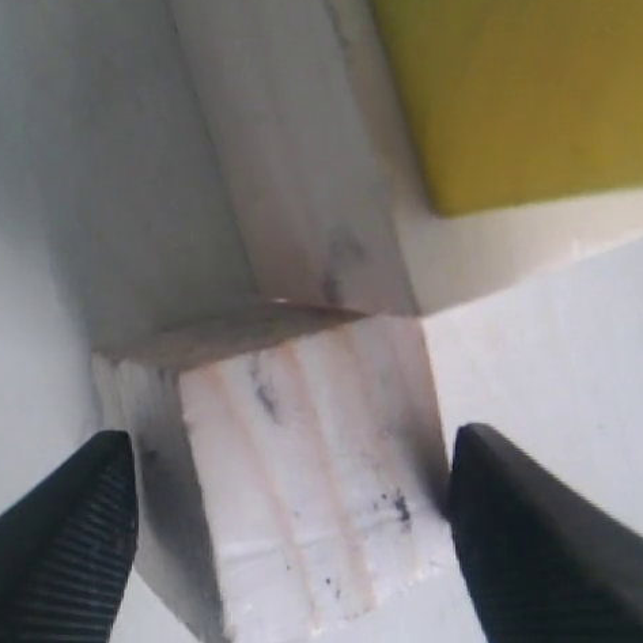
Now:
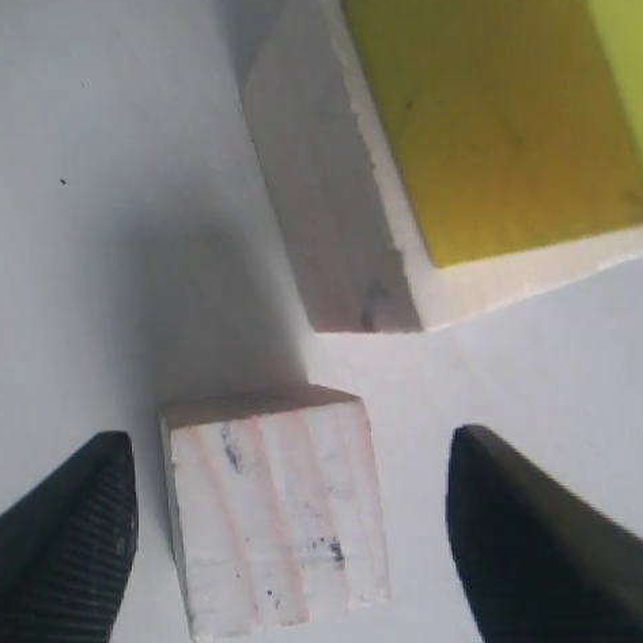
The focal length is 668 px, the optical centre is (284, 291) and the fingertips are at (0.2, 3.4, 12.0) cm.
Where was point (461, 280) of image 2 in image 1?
[471, 238]
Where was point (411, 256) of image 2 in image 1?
[403, 198]
